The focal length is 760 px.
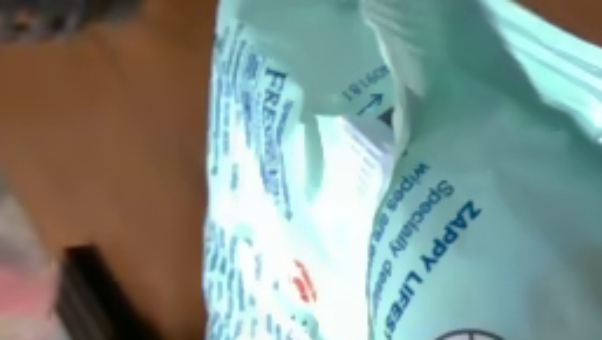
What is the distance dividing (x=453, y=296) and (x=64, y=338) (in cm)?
59.4

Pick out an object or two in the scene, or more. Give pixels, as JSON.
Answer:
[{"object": "pack", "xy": [474, 202]}]

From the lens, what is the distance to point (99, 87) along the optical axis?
0.610 m

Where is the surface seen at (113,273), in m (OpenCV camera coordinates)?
(-0.138, 0.077, 0.599)

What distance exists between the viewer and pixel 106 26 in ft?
1.962

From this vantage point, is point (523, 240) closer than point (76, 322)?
Yes

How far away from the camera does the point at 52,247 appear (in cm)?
70.2

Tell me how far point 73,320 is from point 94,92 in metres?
0.174

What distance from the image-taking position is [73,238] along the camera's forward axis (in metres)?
0.662

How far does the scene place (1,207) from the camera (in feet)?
3.334

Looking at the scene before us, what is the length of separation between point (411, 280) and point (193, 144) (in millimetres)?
422

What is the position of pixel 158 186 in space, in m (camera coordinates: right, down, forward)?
(-0.094, 0.011, 0.538)

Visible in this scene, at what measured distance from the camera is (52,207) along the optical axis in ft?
2.295

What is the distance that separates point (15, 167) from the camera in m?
0.777

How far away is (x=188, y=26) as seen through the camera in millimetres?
495

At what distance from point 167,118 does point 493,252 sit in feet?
1.501

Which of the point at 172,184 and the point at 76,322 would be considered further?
the point at 76,322
